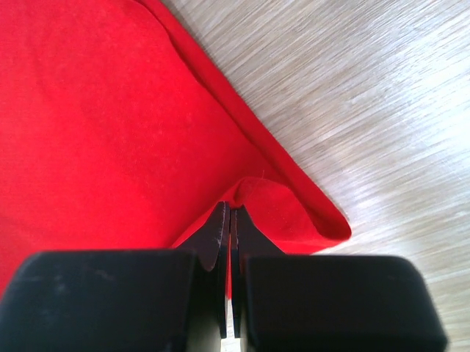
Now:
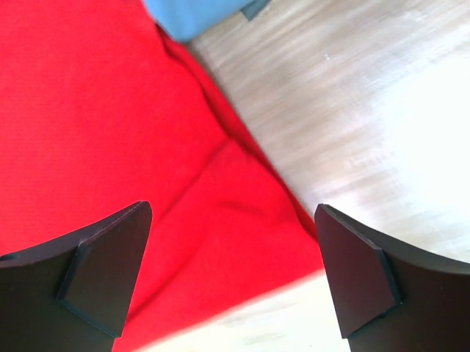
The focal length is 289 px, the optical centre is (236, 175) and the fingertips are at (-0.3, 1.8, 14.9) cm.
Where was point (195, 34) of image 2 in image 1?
out of view
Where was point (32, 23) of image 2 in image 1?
out of view
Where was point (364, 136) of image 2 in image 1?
[361, 66]
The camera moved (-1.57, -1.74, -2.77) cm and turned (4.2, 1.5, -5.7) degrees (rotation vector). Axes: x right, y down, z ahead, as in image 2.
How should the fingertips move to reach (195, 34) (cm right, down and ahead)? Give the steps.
In image 1: out of view, so can't triangulate
Depth by eye ~ 20.7 cm
Right of the camera ~ -2.9 cm
Down from the camera ~ -10.3 cm
From the fingertips = (right, down, depth) - fingertips = (-2.9, -10.3, 20.7) - (-0.3, 1.8, 14.9) = (-2.6, -12.1, 5.8) cm
If I closed now, would that point be between the fingertips? no
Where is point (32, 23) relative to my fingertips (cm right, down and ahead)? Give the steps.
In image 1: out of view, so can't triangulate
Depth by eye ~ 25.0 cm
Right of the camera ~ -17.9 cm
Down from the camera ~ -13.3 cm
From the fingertips = (right, down, depth) - fingertips = (-17.9, -13.3, 25.0) - (-0.3, 1.8, 14.9) = (-17.6, -15.1, 10.1) cm
If I closed now, would that point be between the fingertips? no
